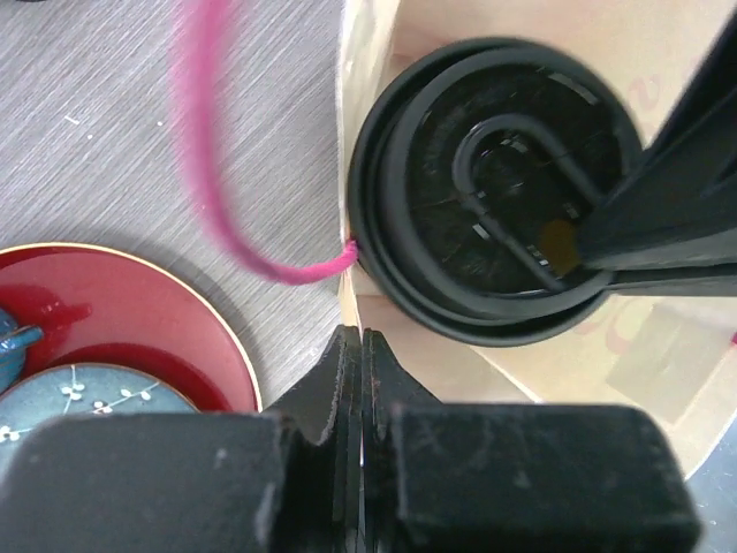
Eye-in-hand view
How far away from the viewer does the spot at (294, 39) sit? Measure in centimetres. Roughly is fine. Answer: 36 centimetres
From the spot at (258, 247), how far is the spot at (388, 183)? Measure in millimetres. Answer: 285 millimetres
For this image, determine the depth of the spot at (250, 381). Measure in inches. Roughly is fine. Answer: 15 inches
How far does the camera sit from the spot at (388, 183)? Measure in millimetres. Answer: 117 millimetres
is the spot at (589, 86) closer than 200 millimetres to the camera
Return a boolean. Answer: true
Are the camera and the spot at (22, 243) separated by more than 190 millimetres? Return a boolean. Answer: true
